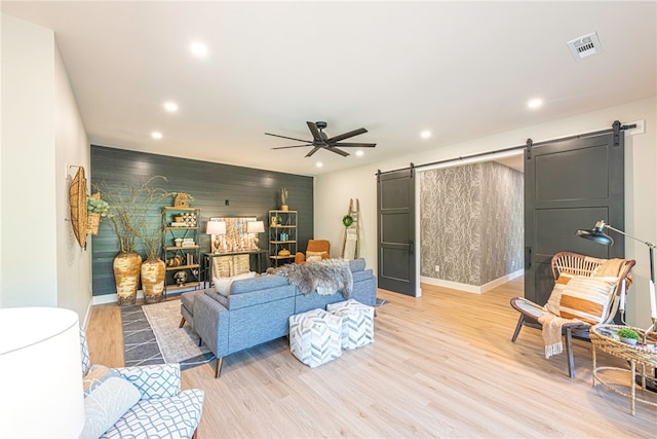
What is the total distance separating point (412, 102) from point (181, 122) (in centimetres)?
285

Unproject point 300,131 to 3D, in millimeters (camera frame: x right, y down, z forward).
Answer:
(-391, -1222, 3889)

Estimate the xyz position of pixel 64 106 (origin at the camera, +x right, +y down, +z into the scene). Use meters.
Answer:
(-2.09, -0.89, 2.22)

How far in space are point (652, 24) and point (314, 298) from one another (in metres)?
3.45

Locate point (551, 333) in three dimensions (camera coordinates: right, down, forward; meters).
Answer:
(2.08, 1.06, 2.61)

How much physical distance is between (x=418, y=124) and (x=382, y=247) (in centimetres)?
266

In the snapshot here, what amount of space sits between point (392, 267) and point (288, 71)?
13.5 feet

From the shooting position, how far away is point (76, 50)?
2.10 m

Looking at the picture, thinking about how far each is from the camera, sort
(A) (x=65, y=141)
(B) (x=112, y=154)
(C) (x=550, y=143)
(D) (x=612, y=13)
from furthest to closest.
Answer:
(B) (x=112, y=154) > (C) (x=550, y=143) > (A) (x=65, y=141) > (D) (x=612, y=13)

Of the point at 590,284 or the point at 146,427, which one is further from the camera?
the point at 590,284

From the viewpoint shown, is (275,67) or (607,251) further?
(607,251)

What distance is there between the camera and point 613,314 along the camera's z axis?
8.84 ft

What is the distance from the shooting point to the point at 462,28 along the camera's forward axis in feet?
6.09

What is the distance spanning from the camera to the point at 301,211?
7.43 meters

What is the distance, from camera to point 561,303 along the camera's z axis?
9.48 ft

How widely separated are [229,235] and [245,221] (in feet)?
1.59

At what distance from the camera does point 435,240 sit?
20.5 feet

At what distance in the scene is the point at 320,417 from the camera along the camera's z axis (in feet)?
6.58

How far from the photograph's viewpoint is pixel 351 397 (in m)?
2.23

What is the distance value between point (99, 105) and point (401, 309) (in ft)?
15.4

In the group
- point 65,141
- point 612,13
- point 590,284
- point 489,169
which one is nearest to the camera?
point 612,13

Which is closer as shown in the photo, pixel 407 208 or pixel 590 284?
pixel 590 284

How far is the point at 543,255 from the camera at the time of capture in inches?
143
